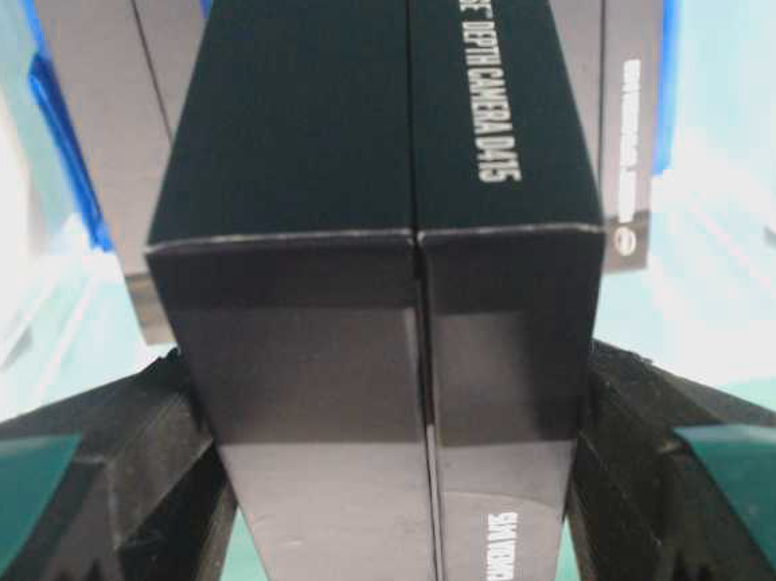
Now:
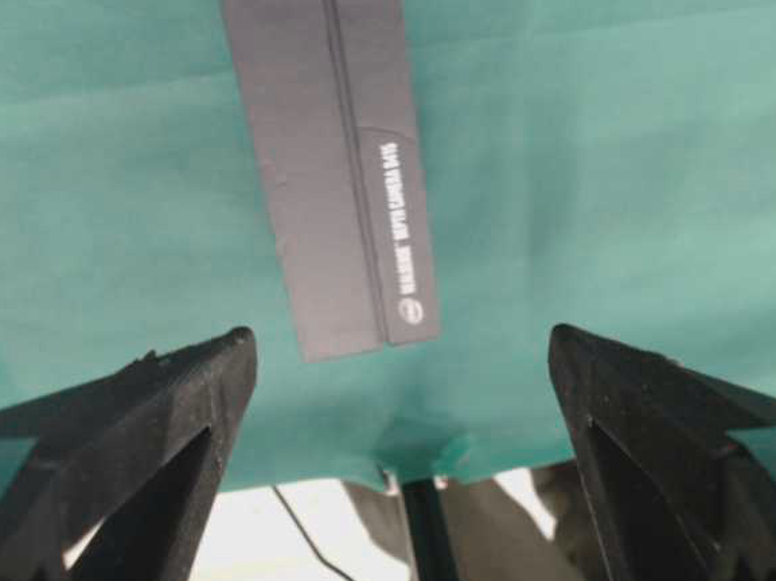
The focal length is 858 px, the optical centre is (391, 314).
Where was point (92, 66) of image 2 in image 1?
hidden
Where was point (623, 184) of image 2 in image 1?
hidden
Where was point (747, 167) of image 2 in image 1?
hidden
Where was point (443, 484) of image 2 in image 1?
out of view
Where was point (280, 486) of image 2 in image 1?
out of view
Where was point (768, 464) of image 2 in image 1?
on the gripper
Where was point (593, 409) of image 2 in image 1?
on the gripper
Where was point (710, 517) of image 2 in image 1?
on the gripper
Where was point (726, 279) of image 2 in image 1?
hidden
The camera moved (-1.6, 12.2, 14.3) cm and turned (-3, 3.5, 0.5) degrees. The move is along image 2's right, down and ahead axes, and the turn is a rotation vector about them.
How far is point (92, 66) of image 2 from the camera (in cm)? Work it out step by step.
Same point in image 1: hidden, so can't triangulate
Estimated depth ≈ 34.0 cm
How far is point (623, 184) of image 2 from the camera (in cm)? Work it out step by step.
Same point in image 1: hidden, so can't triangulate
Estimated depth ≈ 41.0 cm
